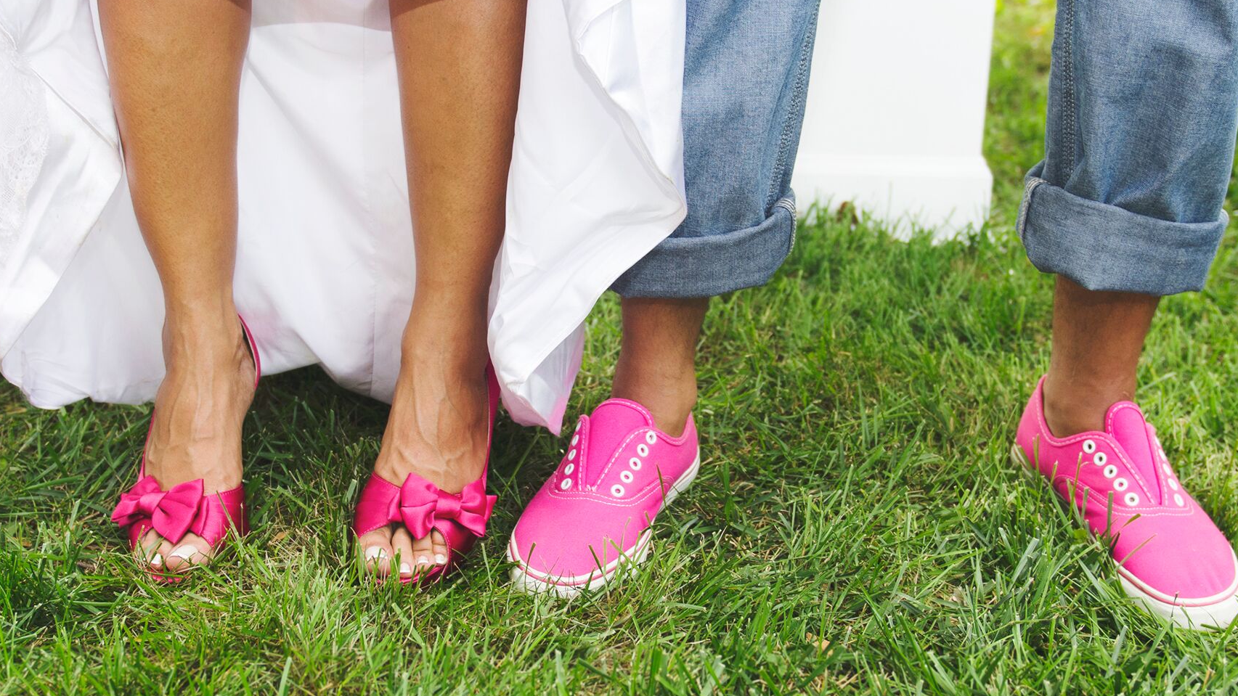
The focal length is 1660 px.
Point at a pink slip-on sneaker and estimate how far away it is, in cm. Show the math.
Pixel: (1140, 513)
Edge pixels: (1032, 391), (1230, 620)
Apparent size = sqrt((1230 - 1032)^2 + (620 - 391)^2) = 303 px
Actual size: about 22.1 cm
Depth = focal length * actual size / apparent size = 1660 * 22.1 / 303 = 121.1 cm
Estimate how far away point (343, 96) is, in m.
1.271
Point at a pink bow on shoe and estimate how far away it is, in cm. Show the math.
Pixel: (443, 506)
Edge pixels: (398, 504), (492, 507)
Apparent size = sqrt((492 - 398)^2 + (507 - 504)^2) = 94 px
Actual size: about 6.7 cm
Depth = focal length * actual size / apparent size = 1660 * 6.7 / 94 = 118.3 cm
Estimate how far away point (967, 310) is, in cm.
156.7
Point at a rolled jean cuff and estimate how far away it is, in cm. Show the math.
Pixel: (1114, 243)
Edge pixels: (1016, 221), (1210, 265)
Apparent size = sqrt((1210 - 1016)^2 + (265 - 221)^2) = 199 px
Actual size: about 13.9 cm
Depth = focal length * actual size / apparent size = 1660 * 13.9 / 199 = 115.9 cm
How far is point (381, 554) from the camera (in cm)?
116.9
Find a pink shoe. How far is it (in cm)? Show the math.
Pixel: (181, 503)
Edge pixels: (147, 567), (257, 349)
Apparent size = sqrt((257 - 147)^2 + (567 - 349)^2) = 244 px
Actual size: about 17.5 cm
Depth = focal length * actual size / apparent size = 1660 * 17.5 / 244 = 119.1 cm
